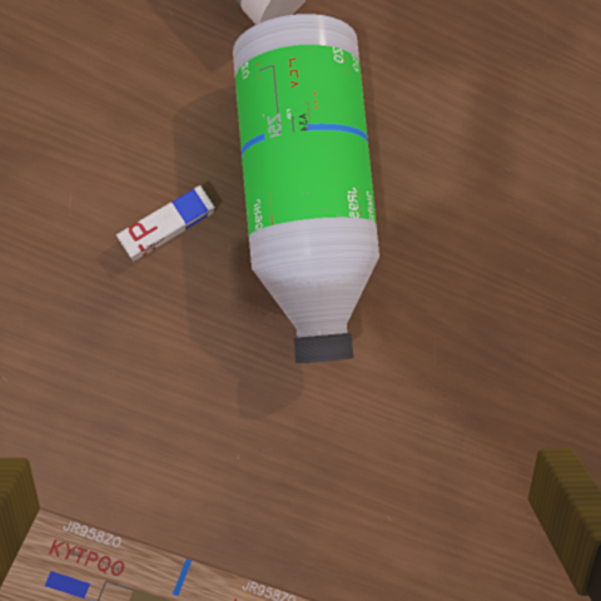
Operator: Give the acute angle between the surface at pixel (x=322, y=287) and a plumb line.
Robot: 58°.
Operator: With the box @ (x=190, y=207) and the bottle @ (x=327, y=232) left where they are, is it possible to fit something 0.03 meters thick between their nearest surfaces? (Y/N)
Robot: N.
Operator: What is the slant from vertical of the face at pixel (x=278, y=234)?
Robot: 47°.
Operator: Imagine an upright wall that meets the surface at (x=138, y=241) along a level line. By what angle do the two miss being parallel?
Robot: 89°.
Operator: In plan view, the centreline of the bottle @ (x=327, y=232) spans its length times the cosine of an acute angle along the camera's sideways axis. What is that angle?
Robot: 85°.
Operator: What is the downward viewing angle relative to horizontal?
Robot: 78°.
